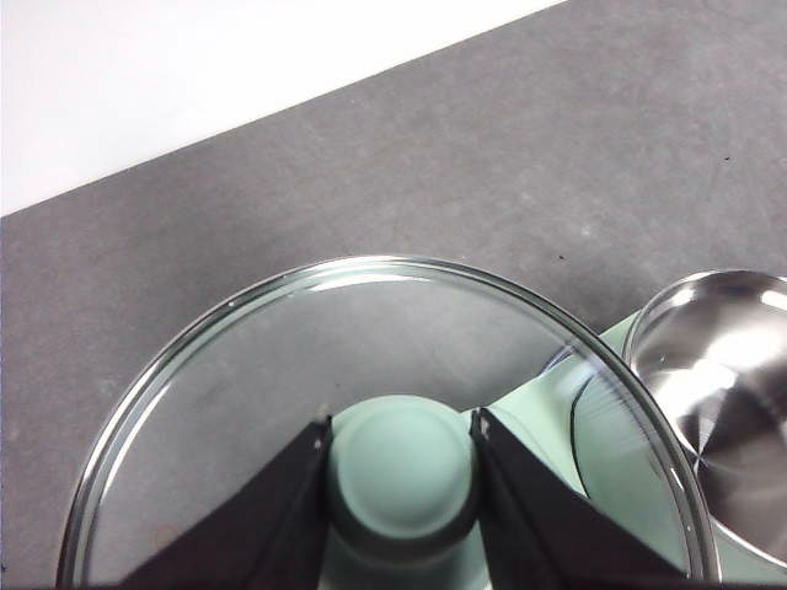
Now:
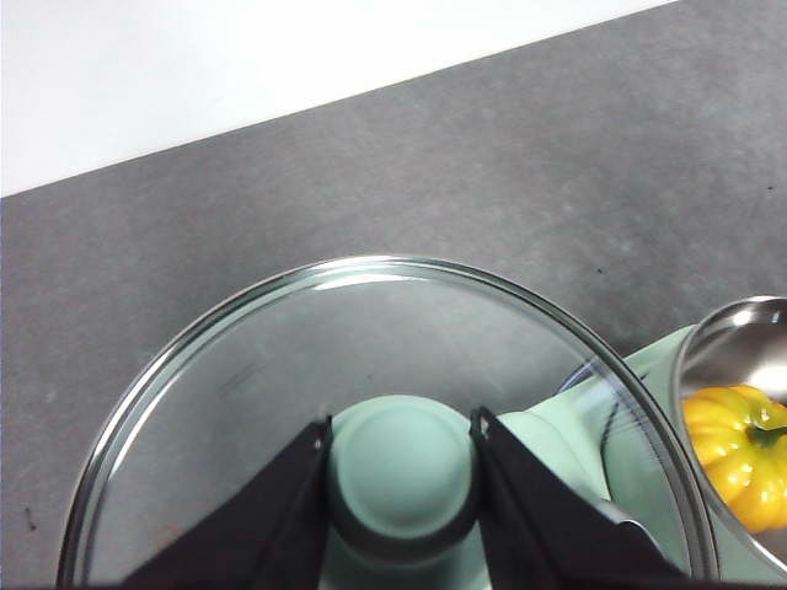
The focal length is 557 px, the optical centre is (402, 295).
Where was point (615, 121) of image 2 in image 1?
[568, 105]
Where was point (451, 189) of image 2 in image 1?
[408, 188]
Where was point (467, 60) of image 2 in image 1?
[416, 57]
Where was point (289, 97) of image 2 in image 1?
[236, 110]
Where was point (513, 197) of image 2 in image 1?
[470, 190]
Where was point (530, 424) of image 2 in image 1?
hidden
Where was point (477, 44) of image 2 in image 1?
[424, 40]
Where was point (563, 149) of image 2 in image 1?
[518, 138]
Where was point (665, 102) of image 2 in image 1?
[617, 82]
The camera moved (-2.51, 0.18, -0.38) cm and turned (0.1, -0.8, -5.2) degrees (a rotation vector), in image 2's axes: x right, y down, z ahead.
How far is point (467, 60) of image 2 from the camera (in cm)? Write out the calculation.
In image 1: (416, 57)
Lens distortion: small
With the camera's turn undone = (416, 57) rotated by (-0.1, 0.8, 5.2) degrees = (445, 61)
Parallax in x = 445 − 467 = -22 px
Pixels from centre = 445 − 402 = 43 px
Depth = (focal length × move right − pixels from centre × move ahead) / parallax = (557 × (-2.51) − 43 × (-0.38)) / (-22) = (-1398.07 − (-16.34)) / (-22) = -1381.73 / (-22) = 62.8 cm
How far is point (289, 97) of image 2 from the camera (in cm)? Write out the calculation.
In image 1: (236, 110)
Lens distortion: small
With the camera's turn undone = (236, 110) rotated by (-0.1, 0.8, 5.2) degrees = (262, 98)
Parallax in x = 262 − 289 = -27 px
Pixels from centre = 262 − 402 = -140 px
Depth = (focal length × move right − pixels from centre × move ahead) / parallax = (557 × (-2.51) − (-140) × (-0.38)) / (-27) = (-1398.07 − 53.2) / (-27) = -1451.27 / (-27) = 53.8 cm
